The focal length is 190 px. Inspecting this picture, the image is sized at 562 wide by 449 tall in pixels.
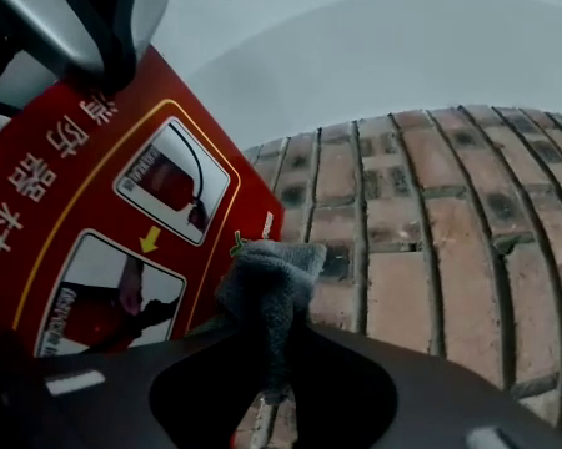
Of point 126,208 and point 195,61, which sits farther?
point 195,61

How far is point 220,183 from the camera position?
0.133m

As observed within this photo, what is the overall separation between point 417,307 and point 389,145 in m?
0.204

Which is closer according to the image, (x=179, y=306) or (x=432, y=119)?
(x=179, y=306)

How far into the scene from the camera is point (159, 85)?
0.089 m

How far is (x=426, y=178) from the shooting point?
0.173 meters

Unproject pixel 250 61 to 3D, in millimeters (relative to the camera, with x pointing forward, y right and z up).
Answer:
(239, -47, 253)

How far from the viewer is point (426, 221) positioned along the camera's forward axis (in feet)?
0.495

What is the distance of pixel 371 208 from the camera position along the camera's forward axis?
18.5 centimetres

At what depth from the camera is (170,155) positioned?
98 millimetres

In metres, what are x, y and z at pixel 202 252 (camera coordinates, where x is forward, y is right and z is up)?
(0.115, -0.050, -0.018)

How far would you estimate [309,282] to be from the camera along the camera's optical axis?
114 mm

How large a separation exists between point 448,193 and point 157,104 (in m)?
0.253

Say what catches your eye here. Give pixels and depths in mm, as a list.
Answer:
- grey cloth [264, 286]: 110 mm

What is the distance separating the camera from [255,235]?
161mm

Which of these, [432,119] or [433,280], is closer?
[433,280]

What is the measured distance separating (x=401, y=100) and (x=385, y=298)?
0.297 meters
